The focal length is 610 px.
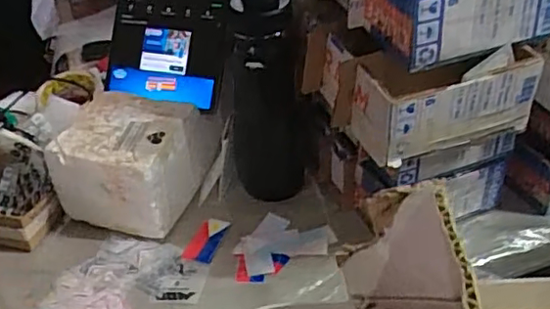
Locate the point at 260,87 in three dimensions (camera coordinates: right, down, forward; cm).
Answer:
(-1.7, -7.8, 71.0)

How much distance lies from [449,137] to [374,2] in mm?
142

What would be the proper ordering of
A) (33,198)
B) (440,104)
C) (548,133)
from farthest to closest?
(33,198), (548,133), (440,104)

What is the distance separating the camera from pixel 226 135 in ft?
2.462

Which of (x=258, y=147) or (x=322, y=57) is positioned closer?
(x=322, y=57)

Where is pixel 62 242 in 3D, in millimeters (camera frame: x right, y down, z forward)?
(-257, 106, 735)

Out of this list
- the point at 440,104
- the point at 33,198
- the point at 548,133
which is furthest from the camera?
the point at 33,198

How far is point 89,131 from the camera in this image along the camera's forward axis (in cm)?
71.7

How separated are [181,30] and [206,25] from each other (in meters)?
0.032

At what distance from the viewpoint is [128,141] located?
2.248ft

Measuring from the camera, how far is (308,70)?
664 mm

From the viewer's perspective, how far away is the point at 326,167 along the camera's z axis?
769 mm

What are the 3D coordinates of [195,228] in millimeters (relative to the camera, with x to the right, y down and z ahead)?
(-99, 92, 758)

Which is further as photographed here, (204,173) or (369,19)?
(204,173)

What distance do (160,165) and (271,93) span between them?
0.506ft

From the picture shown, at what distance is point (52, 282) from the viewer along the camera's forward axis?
0.676 meters

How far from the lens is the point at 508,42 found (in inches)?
21.72

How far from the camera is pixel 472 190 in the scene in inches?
27.23

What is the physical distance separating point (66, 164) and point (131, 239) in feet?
0.385

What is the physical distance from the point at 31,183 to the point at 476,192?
1.718 feet

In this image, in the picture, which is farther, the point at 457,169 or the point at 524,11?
the point at 457,169

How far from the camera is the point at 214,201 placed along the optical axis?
76.7 centimetres

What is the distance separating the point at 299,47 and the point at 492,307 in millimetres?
439
